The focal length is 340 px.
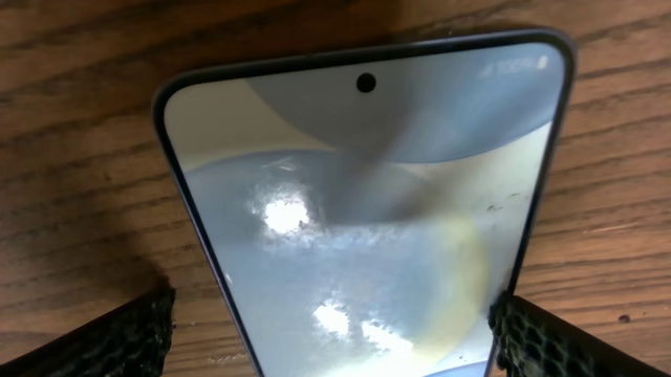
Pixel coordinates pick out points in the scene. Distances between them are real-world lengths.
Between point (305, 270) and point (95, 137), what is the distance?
54mm

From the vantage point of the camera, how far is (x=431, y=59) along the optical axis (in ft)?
0.206

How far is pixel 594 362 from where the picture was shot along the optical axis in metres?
0.060

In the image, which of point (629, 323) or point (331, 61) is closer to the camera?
point (331, 61)

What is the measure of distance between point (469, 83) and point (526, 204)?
3.4 cm

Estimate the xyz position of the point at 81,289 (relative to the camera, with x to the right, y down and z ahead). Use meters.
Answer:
(-0.069, 0.027, 0.091)

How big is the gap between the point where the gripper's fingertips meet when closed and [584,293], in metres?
0.082

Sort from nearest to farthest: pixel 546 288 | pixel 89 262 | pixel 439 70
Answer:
pixel 439 70 → pixel 89 262 → pixel 546 288

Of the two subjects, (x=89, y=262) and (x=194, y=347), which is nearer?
(x=89, y=262)

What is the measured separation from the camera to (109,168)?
0.073 meters

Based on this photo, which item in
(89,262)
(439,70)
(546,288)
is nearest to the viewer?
(439,70)

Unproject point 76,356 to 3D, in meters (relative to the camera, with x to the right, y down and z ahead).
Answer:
(-0.048, 0.031, 0.062)

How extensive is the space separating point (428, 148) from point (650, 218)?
74mm

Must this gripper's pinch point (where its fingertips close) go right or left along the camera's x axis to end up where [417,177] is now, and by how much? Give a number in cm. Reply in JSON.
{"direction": "right", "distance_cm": 1.8}

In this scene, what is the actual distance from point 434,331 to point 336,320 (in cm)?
3.0

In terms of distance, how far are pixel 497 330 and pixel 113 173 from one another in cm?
10.5

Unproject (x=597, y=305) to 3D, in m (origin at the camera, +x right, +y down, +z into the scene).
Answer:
(0.087, 0.039, 0.113)

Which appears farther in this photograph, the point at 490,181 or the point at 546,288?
the point at 546,288

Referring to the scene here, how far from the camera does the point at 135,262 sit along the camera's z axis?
0.087 m

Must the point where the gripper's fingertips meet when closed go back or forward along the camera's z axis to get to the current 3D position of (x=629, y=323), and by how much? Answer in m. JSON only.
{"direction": "forward", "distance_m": 0.025}

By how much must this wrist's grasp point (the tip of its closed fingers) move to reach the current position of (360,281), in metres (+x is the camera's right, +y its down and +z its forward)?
(0.007, -0.010, -0.008)

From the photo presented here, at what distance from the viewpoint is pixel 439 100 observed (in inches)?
2.57

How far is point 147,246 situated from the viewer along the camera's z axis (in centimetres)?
8.5

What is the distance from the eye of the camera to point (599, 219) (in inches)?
3.63

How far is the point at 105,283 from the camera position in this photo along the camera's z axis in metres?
0.090

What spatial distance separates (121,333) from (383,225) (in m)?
0.063

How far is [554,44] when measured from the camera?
2.48 inches
